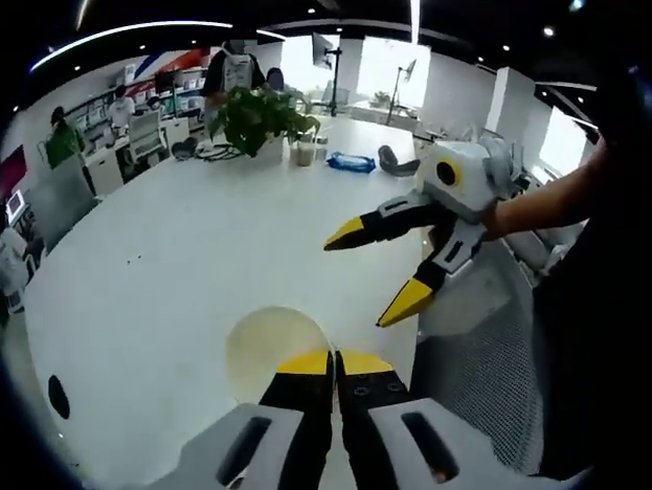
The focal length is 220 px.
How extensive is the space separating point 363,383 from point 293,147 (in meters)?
0.85

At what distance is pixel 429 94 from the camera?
3.82 metres

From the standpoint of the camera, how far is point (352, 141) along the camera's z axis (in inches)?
43.11

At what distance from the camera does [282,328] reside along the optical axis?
0.12 metres

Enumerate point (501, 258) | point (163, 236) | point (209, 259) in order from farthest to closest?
point (163, 236), point (209, 259), point (501, 258)

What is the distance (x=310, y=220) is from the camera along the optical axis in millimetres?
527

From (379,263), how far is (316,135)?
619 mm

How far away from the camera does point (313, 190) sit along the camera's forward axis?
642mm

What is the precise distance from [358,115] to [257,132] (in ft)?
9.87

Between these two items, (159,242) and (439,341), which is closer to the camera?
(439,341)

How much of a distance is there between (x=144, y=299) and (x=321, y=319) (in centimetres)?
34.4

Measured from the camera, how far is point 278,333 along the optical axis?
12.3 centimetres

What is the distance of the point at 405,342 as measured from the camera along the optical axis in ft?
1.01

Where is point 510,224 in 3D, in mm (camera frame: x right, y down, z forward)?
(224, -25, 200)

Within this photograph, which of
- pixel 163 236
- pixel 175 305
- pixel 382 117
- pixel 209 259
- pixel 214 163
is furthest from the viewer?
pixel 382 117

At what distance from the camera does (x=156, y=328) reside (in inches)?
10.86

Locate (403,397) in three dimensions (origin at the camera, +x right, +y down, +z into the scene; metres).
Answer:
(0.027, 0.054, 0.061)

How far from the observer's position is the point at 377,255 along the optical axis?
45.1 centimetres

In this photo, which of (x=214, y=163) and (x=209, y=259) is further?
(x=214, y=163)

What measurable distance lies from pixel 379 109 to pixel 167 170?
3234 mm

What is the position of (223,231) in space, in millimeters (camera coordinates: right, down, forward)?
(-237, -30, 473)

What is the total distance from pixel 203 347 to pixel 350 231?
0.27 m

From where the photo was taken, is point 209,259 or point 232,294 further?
point 209,259
